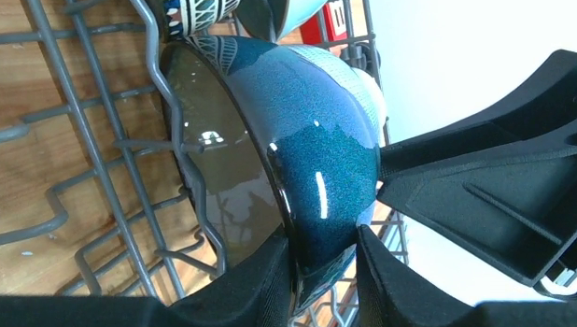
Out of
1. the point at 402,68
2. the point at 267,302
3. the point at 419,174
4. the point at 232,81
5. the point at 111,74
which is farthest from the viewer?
the point at 402,68

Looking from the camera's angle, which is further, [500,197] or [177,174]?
[177,174]

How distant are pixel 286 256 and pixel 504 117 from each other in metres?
0.13

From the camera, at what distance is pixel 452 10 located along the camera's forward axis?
1.924 feet

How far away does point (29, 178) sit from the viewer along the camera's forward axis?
0.16 m

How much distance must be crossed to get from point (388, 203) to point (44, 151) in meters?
0.14

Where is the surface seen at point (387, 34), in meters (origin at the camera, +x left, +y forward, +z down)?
(-0.157, 0.637, -0.205)

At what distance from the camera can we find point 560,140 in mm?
147

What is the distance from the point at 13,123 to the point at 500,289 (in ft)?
2.52

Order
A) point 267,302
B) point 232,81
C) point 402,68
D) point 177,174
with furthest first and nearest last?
point 402,68 > point 177,174 > point 232,81 > point 267,302

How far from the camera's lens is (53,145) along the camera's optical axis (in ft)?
0.57

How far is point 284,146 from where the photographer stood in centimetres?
12.7

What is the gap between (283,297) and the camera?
0.336 ft

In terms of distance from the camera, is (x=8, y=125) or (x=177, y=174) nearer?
(x=8, y=125)

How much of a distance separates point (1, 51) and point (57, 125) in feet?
0.10

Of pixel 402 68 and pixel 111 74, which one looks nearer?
pixel 111 74

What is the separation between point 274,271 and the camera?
98mm

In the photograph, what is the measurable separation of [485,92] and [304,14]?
19.56 inches

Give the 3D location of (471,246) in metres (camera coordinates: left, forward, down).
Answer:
(-0.077, 0.162, 0.035)

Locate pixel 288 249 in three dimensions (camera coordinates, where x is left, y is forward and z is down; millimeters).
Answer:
(0, 120, 26)

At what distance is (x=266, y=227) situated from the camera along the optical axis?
0.18m

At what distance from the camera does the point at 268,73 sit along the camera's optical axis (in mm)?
139

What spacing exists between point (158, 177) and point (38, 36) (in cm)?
8.2
